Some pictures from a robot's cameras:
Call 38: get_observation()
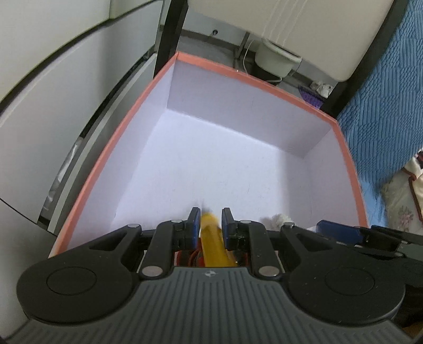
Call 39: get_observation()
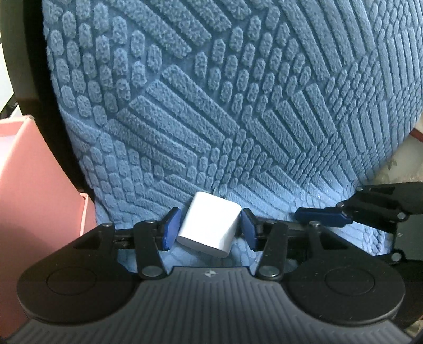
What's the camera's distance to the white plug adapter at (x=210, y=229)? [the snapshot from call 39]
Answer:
15 cm.
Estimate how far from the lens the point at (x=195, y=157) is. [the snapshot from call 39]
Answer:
14 cm.
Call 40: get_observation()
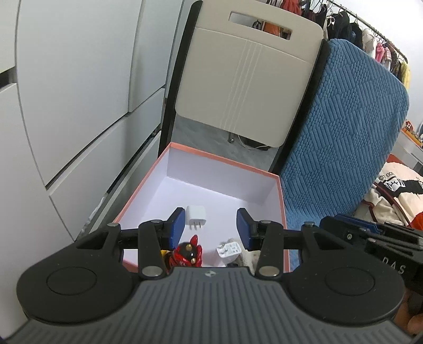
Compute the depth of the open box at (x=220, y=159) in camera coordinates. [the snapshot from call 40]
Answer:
51 cm.
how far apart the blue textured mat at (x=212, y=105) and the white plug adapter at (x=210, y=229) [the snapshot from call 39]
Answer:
9 cm.
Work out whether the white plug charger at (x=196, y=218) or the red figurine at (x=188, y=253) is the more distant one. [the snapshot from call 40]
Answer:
The white plug charger.
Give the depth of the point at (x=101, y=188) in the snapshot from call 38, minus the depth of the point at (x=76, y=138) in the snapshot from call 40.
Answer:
-20 cm.
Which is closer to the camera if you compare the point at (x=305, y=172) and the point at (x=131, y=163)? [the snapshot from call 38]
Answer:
The point at (x=131, y=163).
